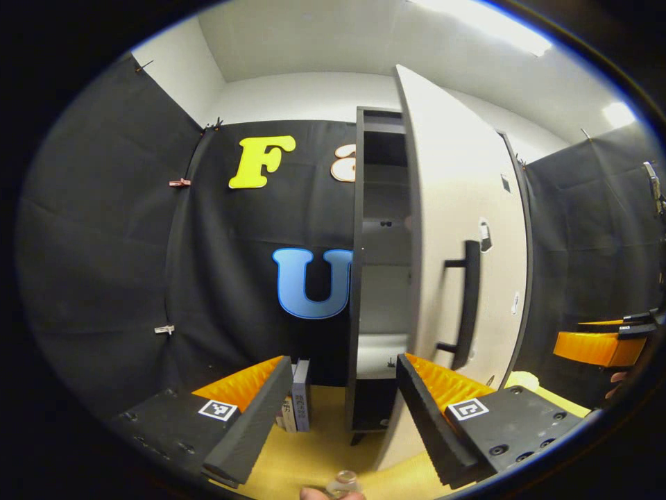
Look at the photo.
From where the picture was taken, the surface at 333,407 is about 62.8 cm away.
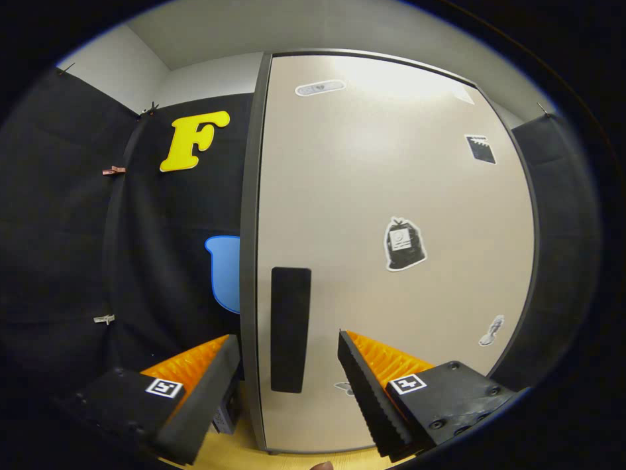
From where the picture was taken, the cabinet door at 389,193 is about 19.6 cm away.
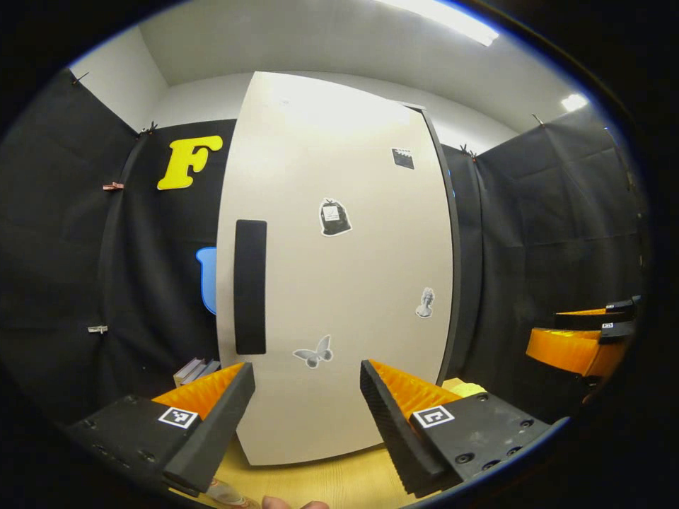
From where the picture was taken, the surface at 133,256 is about 67.1 cm away.
